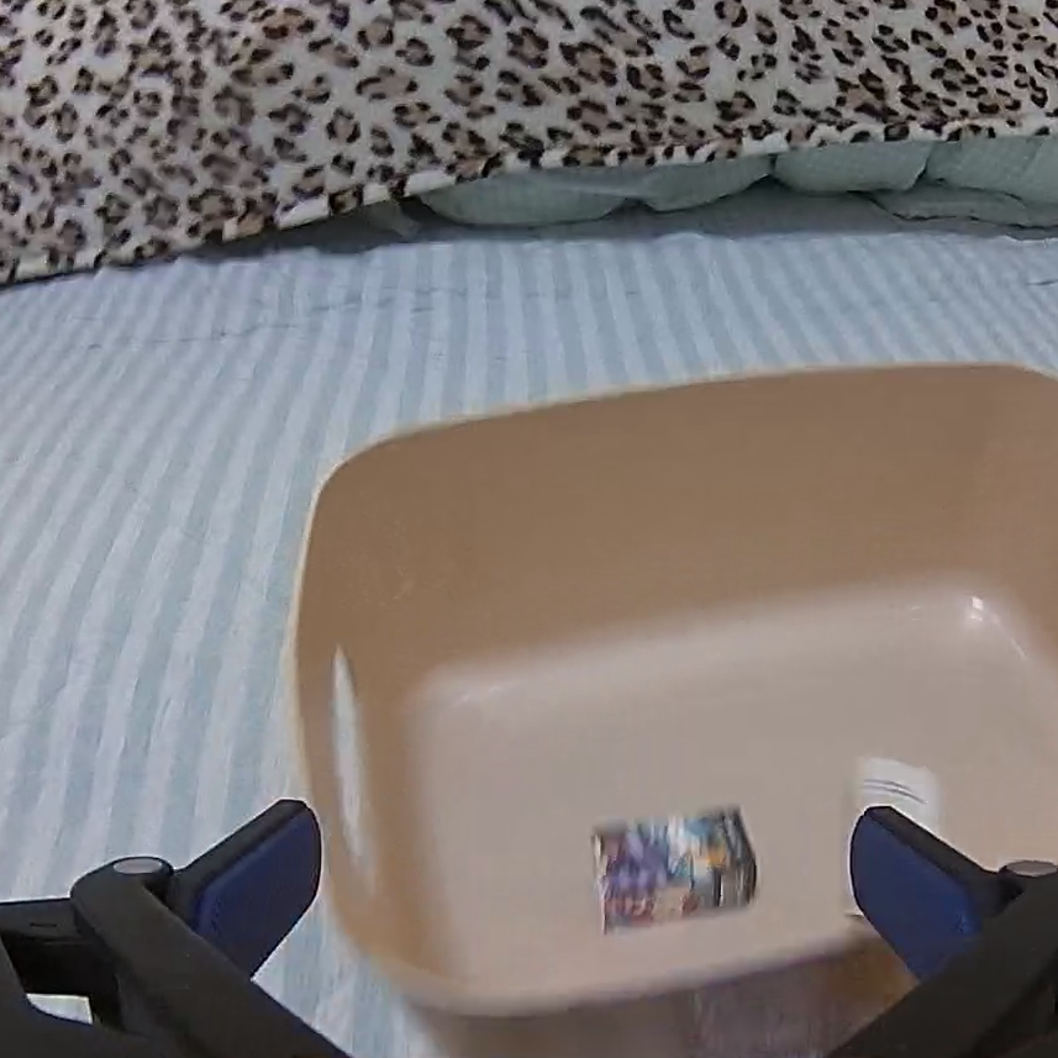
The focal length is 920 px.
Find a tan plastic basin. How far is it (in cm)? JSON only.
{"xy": [538, 482], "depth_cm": 32.3}
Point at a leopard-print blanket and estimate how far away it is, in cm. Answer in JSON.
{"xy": [489, 12], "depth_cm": 55.5}
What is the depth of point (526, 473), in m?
0.32
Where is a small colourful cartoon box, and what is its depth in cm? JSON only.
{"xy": [674, 867], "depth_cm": 30.3}
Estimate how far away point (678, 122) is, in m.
0.63
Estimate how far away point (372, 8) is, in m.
0.54
